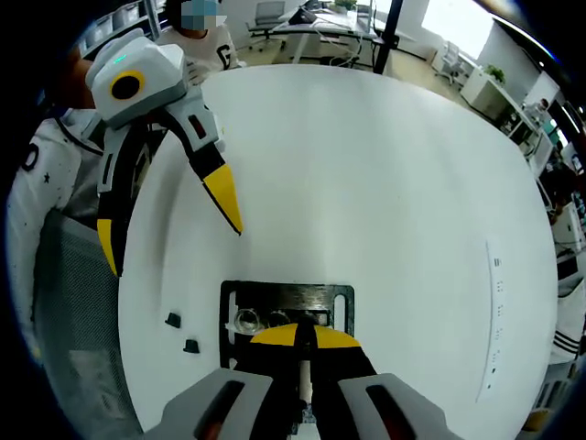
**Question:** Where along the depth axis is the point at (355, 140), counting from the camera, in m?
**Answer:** About 0.27 m from the camera.

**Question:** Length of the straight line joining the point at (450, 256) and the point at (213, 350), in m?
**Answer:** roughly 0.32 m

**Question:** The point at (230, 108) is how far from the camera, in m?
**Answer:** About 0.29 m from the camera.

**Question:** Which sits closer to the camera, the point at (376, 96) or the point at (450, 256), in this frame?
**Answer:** The point at (450, 256) is closest.

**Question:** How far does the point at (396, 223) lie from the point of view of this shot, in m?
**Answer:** Maybe 0.22 m.

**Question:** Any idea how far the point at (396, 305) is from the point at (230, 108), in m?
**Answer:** approx 0.41 m

